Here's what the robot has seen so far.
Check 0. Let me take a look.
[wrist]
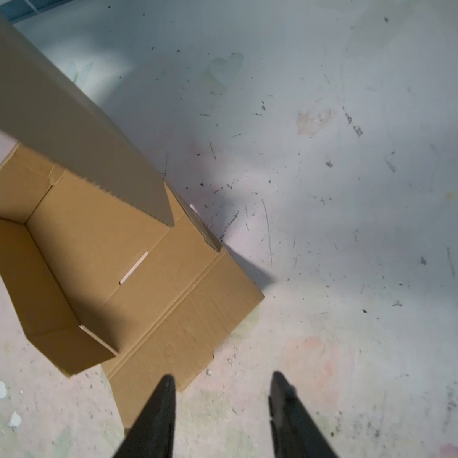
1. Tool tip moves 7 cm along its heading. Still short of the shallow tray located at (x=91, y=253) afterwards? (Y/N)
Y
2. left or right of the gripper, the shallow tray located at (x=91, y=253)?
In this image, the shallow tray located at (x=91, y=253) sits on the gripper's left.
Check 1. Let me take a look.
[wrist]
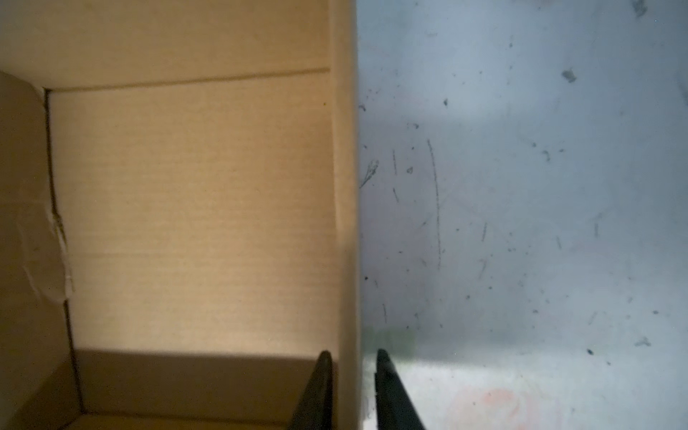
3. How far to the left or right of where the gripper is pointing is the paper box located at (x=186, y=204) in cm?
To be in line with the paper box located at (x=186, y=204), the fingertips should slide 7.5 cm left.
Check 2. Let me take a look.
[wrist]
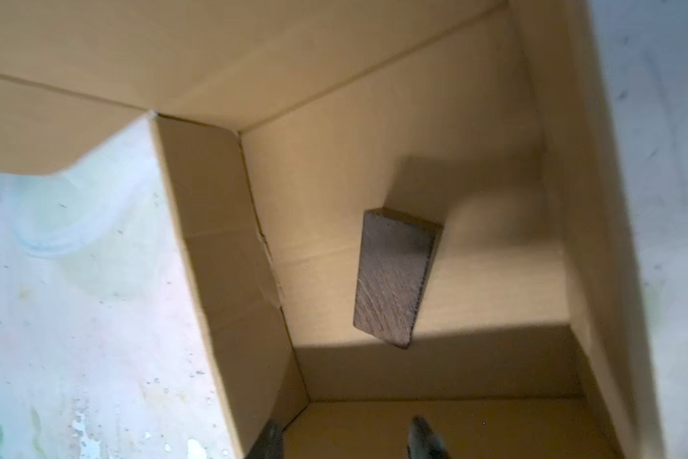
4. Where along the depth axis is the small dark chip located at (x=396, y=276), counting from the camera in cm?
The distance from the camera to the small dark chip located at (x=396, y=276) is 15.5 cm.
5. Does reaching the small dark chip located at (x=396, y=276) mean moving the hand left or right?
To line up with the small dark chip located at (x=396, y=276), the gripper must shift right.
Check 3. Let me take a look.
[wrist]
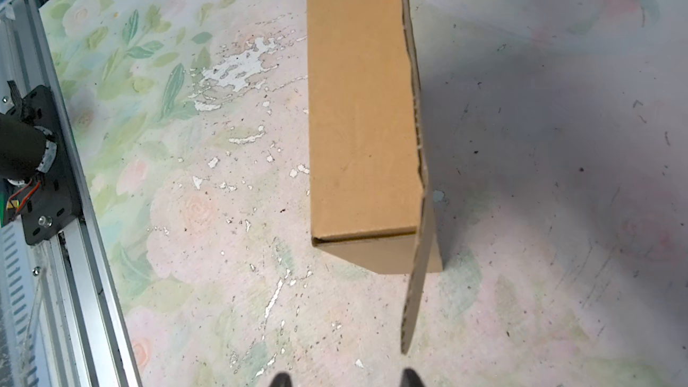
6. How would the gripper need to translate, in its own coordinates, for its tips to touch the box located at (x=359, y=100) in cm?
Relative to the jaws and in their own frame, the box located at (x=359, y=100) is 0.9 cm right, 4.7 cm up and 9.5 cm forward.
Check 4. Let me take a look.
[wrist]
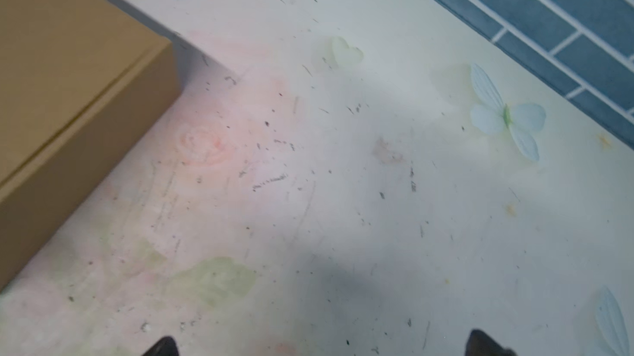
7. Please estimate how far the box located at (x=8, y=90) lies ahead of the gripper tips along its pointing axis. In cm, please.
The remaining forward travel before the fingers are even with the box located at (x=8, y=90) is 8.1 cm.
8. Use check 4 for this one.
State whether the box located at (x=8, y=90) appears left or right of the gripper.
Relative to my fingers, the box located at (x=8, y=90) is on my left.
